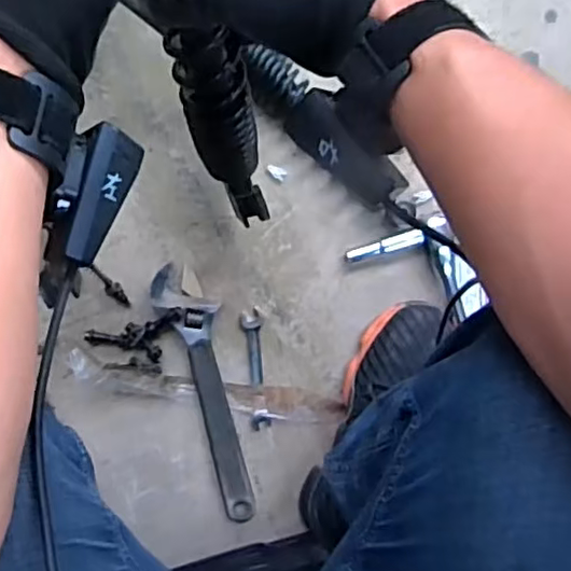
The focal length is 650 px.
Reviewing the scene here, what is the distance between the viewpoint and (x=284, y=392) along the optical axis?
728 millimetres

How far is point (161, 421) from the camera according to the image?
71.4 centimetres

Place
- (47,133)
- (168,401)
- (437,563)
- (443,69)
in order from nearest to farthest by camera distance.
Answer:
(47,133), (443,69), (437,563), (168,401)

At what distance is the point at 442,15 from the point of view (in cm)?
30.4

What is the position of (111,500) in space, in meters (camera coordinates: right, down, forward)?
(-0.202, 0.250, 0.721)

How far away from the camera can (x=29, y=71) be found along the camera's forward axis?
0.266m

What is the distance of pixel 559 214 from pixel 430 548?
183 mm

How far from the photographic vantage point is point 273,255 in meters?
0.726

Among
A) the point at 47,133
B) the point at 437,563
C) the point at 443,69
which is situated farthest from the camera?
the point at 437,563

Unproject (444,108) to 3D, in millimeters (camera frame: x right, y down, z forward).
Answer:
(64, -73, 290)

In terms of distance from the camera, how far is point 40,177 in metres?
0.269

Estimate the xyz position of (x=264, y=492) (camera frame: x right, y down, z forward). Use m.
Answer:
(-0.025, 0.238, 0.737)

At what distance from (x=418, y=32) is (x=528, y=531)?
0.732ft

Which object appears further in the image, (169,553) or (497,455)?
(169,553)

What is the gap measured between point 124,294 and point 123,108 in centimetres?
19.8

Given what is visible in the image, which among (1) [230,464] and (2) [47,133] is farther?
(1) [230,464]

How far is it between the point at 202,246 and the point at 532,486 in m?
0.483

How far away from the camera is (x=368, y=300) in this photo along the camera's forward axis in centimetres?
74.2

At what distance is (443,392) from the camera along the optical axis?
33.8cm

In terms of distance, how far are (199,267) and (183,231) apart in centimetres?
4.4

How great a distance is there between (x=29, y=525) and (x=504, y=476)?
0.215m

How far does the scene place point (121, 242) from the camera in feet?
2.277

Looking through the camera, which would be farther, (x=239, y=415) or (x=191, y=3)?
(x=239, y=415)
